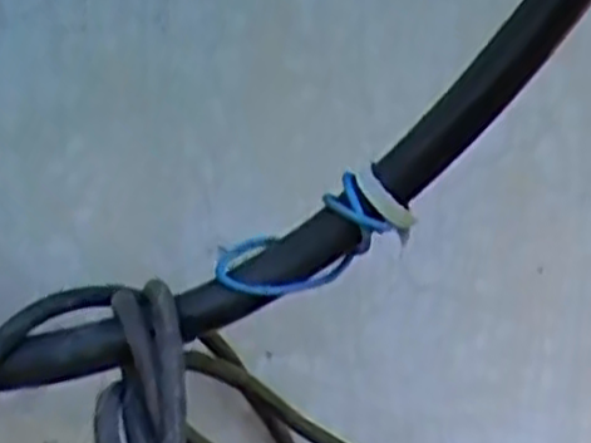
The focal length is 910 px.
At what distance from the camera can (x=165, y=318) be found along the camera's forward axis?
0.327m

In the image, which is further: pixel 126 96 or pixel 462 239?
pixel 462 239

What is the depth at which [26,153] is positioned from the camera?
0.399m

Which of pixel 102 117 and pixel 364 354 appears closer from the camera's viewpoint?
pixel 102 117

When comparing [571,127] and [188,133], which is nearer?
[188,133]

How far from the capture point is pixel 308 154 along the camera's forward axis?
0.454 meters

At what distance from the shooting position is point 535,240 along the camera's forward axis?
498mm

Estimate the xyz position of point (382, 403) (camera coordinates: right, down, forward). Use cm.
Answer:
(4.7, 9.8, 49.4)

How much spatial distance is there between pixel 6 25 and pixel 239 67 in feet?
0.359

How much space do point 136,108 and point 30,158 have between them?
0.053m

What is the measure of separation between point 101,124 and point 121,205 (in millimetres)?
38

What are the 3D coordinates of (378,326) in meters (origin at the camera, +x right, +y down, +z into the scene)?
(0.044, 0.056, 0.481)

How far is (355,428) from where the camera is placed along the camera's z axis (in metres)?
0.490

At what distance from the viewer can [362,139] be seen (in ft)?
1.515

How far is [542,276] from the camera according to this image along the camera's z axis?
502 millimetres

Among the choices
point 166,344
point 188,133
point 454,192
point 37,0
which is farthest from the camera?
point 454,192

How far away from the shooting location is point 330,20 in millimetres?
443

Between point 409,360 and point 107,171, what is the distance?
195 mm

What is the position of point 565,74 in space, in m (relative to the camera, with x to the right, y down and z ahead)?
(0.136, -0.074, 0.463)

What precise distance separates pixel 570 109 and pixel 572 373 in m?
0.150

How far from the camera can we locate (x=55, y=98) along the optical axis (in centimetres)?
40.1

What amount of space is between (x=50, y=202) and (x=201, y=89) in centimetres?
8.9

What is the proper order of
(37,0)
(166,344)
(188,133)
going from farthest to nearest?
(188,133) → (37,0) → (166,344)
